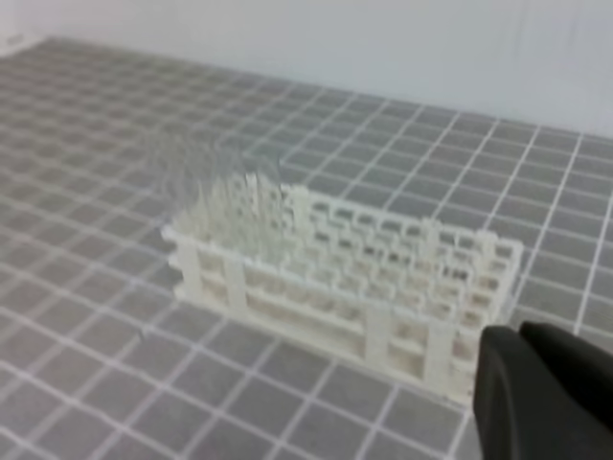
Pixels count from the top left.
Question: Does the point at (49, 34) lie beyond 50 cm of the camera? Return a boolean.
Answer: True

Question: Work out whether the point at (276, 107) or the point at (341, 404) is the more distant one.
Answer: The point at (276, 107)

Question: Estimate the extra distance from the camera to the point at (217, 70) compared with the point at (204, 272). A rough figure will do.
Answer: 45 cm

Question: Depth to the point at (118, 202), please. A rough figure will do.
Answer: 61 cm

Question: Estimate depth: the point at (31, 108). A rough figure will do.
Answer: 82 cm

